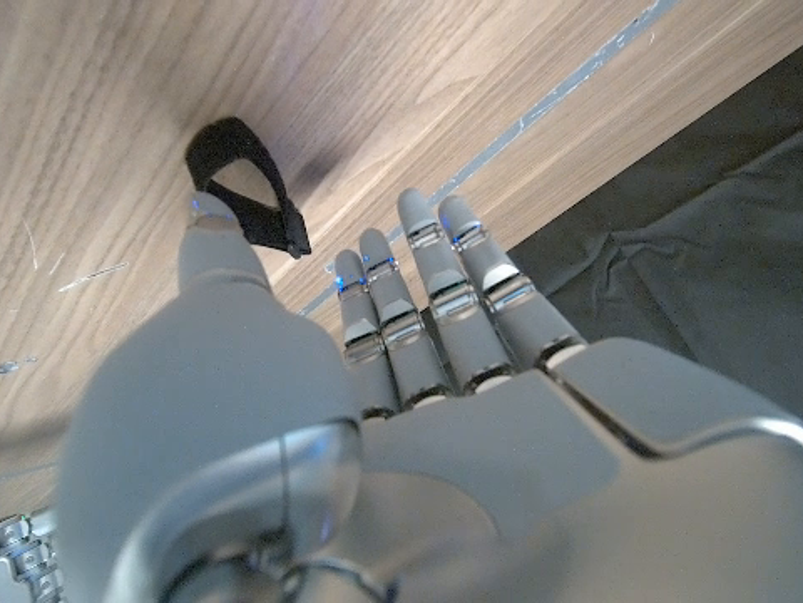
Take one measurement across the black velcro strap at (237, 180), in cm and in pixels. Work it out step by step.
Real size ≈ 6.6 cm
Opposite edges: (209, 125), (272, 247)
Size in the image = √((272 - 209)² + (247 - 125)²) = 137 px
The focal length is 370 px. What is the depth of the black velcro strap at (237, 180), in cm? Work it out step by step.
Distance from the camera = focal length · real size / size in the image = 370 · 6.6 / 137 = 17.8 cm
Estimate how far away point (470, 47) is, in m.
0.20
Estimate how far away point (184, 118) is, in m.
0.16
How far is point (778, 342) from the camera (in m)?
0.39
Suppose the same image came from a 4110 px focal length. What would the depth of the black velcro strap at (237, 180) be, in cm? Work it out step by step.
Distance from the camera = focal length · real size / size in the image = 4110 · 6.6 / 137 = 198.0 cm
